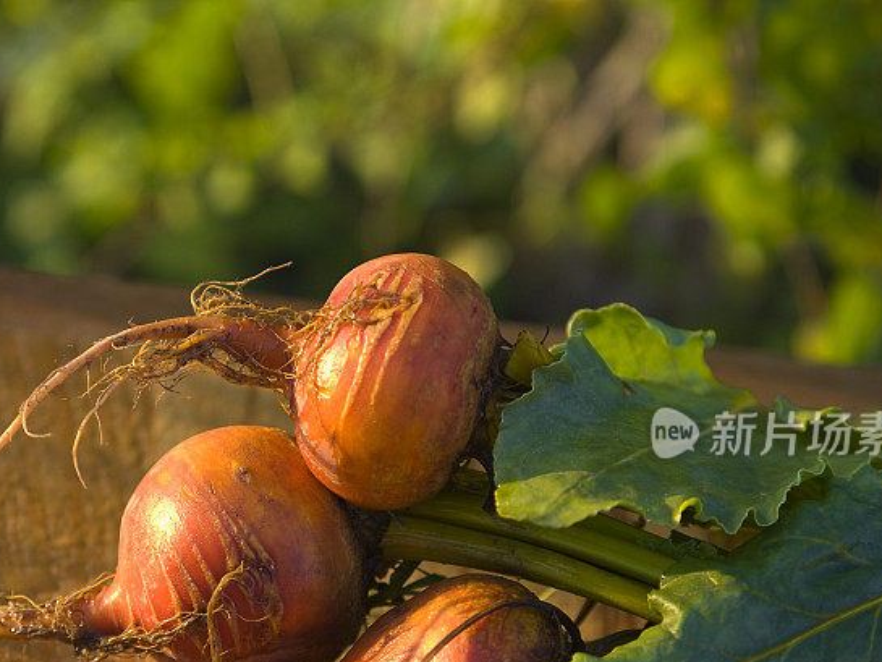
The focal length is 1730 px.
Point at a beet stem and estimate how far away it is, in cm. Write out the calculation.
Location: (549, 538)
Edge pixels: (407, 509), (669, 567)
Size in pixels = sqrt((669 - 407)**2 + (567 - 509)**2) = 268 px
Actual size ~ 7.3 cm
Distance = focal length * actual size / size in pixels = 1730 * 7.3 / 268 = 47.1 cm
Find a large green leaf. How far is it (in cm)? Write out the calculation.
Location: (614, 434)
Edge pixels: (504, 415), (863, 460)
Size in pixels = sqrt((863 - 504)**2 + (460 - 415)**2) = 362 px
Actual size ~ 9.5 cm
Distance = focal length * actual size / size in pixels = 1730 * 9.5 / 362 = 45.4 cm
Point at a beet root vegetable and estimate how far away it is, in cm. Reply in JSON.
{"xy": [329, 374], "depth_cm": 46.1}
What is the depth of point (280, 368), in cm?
49.0
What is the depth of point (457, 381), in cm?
45.8
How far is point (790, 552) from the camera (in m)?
0.446
